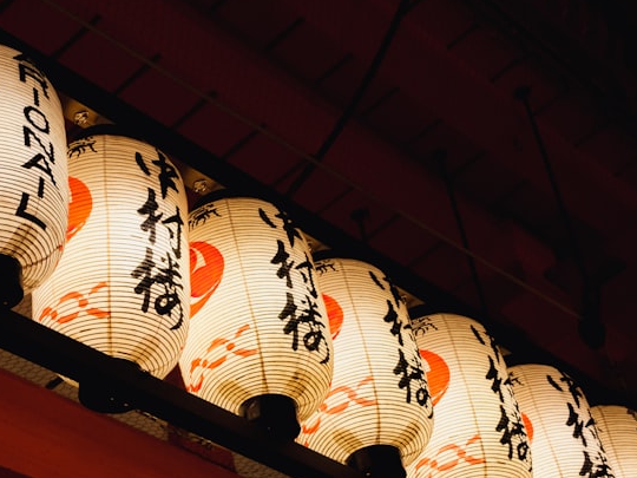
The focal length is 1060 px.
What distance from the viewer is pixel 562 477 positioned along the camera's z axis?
3414mm

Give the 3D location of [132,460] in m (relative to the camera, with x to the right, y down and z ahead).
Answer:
(-0.74, 0.88, 4.14)

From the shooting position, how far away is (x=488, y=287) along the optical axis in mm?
5334

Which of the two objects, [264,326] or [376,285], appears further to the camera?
[376,285]

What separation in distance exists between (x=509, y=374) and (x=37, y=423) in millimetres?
1745

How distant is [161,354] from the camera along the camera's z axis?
2.56 meters

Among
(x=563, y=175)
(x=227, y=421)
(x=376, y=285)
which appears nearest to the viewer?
(x=227, y=421)

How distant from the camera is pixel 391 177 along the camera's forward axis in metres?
5.16

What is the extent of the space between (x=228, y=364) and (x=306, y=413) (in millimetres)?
251

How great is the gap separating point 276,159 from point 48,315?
2481mm

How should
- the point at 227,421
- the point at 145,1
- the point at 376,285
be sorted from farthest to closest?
the point at 145,1 > the point at 376,285 > the point at 227,421

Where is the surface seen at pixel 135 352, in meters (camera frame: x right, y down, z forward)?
(-0.44, 0.27, 2.52)

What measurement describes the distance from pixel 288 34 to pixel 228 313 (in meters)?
2.21

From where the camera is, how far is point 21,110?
99.4 inches

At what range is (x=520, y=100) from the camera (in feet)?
16.4

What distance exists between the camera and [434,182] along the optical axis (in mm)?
5384

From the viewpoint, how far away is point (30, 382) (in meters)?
4.02

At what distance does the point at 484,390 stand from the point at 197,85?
5.91ft

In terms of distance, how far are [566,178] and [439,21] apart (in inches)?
39.3

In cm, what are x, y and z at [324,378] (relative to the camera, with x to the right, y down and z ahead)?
(2, 37, 283)

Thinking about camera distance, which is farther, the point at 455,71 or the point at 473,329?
the point at 455,71

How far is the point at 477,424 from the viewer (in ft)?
10.6
